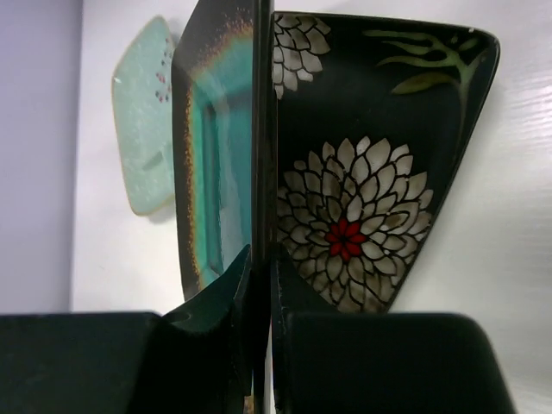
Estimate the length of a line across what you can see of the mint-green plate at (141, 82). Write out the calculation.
True size ≈ 22.3 cm
Edge pixels: (143, 28), (143, 215)
Apparent size = 215 − 28 = 187 px
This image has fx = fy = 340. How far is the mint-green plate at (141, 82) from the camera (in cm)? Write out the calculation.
Depth = focal length × true size ÷ apparent size = 340 × 22.3 ÷ 187 = 40.5 cm
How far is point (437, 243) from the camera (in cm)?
20.5
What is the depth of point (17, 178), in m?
0.521
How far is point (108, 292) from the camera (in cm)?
47.4
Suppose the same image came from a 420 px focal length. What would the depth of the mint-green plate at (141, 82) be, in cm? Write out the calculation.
Depth = focal length × true size ÷ apparent size = 420 × 22.3 ÷ 187 = 50.1 cm
